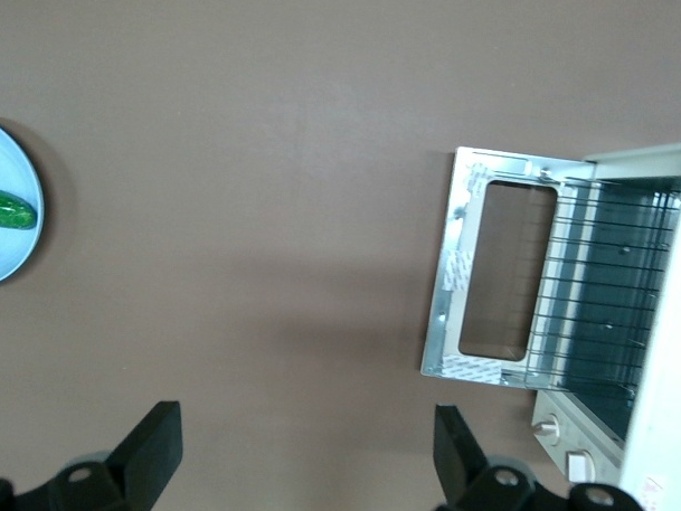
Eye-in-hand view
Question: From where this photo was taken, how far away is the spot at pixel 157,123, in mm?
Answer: 544

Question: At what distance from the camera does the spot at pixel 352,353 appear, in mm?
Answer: 584

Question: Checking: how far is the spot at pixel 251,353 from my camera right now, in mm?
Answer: 586

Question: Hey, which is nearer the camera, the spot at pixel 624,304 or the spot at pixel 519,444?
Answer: spot at pixel 624,304

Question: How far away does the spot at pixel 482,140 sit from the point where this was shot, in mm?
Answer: 542

